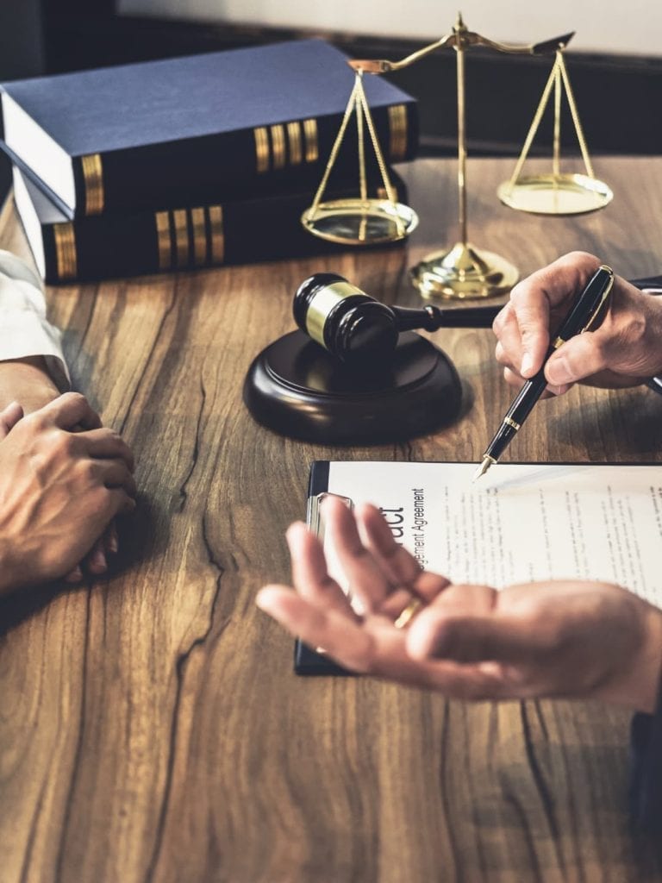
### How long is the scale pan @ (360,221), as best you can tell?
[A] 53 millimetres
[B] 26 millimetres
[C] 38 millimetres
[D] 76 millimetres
[D]

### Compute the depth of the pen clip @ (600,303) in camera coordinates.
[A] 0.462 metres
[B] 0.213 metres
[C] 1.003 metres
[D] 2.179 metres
[C]

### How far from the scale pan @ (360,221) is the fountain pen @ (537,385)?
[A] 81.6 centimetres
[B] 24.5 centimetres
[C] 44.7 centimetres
[B]

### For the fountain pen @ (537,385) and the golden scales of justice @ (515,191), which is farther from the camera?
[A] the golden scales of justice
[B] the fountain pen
[A]

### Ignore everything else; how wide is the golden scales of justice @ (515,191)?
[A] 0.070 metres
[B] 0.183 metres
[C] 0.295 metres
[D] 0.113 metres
[B]

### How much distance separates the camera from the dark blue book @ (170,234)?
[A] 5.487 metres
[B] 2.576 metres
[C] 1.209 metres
[C]

